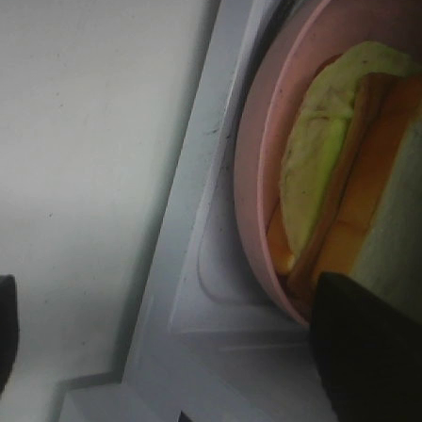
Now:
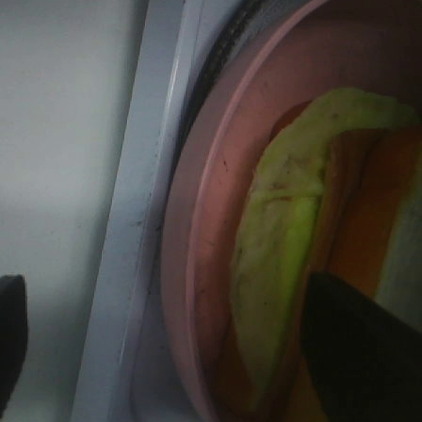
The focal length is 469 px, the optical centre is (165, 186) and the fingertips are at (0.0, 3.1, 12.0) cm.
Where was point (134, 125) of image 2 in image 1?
[212, 61]
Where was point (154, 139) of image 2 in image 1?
[231, 69]
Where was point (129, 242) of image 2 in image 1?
[204, 146]
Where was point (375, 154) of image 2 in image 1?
[392, 92]
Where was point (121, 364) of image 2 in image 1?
[194, 233]
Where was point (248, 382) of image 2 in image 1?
[287, 248]
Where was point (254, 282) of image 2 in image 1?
[298, 175]
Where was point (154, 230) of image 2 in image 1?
[225, 138]
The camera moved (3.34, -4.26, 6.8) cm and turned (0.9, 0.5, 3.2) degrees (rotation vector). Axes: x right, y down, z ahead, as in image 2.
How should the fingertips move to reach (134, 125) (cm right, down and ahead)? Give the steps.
Match in image 1: (212, 61)
Lens distortion: small
Corrected for the turn = (212, 61) rotated by (-0.9, -0.5, -3.2) degrees = (201, 67)
Disparity in x = 201 − 134 = 67 px
Pixels from centre = 201 − 165 = 36 px
Depth = (focal length × move right − pixels from centre × move ahead) ÷ disparity = (469 × 3.34 − 36 × 6.8) ÷ 67 = (1566.46 − 244.8) ÷ 67 = 1321.66 ÷ 67 = 19.7 cm
Right of the camera = (x − centre x) × depth ÷ focal length = (134 − 165) × 19.7 ÷ 469 = -1.3 cm
Down from the camera = (y − centre y) × depth ÷ focal length = (125 − 186) × 19.7 ÷ 469 = -2.6 cm
Offset = (right, down, depth) − fingertips = (-1.3, -2.6, 19.7) − (0.0, 3.1, 12.0) = (-1.3, -5.7, 7.7) cm
Between the fingers? no
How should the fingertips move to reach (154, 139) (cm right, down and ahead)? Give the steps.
Match in image 1: (231, 69)
Lens distortion: small
Corrected for the turn = (231, 69) rotated by (-0.9, -0.5, -3.2) degrees = (220, 74)
Disparity in x = 220 − 154 = 66 px
Pixels from centre = 220 − 165 = 55 px
Depth = (focal length × move right − pixels from centre × move ahead) ÷ disparity = (469 × 3.34 − 55 × 6.8) ÷ 66 = (1566.46 − 374) ÷ 66 = 1192.46 ÷ 66 = 18.1 cm
Right of the camera = (x − centre x) × depth ÷ focal length = (154 − 165) × 18.1 ÷ 469 = -0.4 cm
Down from the camera = (y − centre y) × depth ÷ focal length = (139 − 186) × 18.1 ÷ 469 = -1.8 cm
Offset = (right, down, depth) − fingertips = (-0.4, -1.8, 18.1) − (0.0, 3.1, 12.0) = (-0.4, -4.9, 6.1) cm
Between the fingers? no
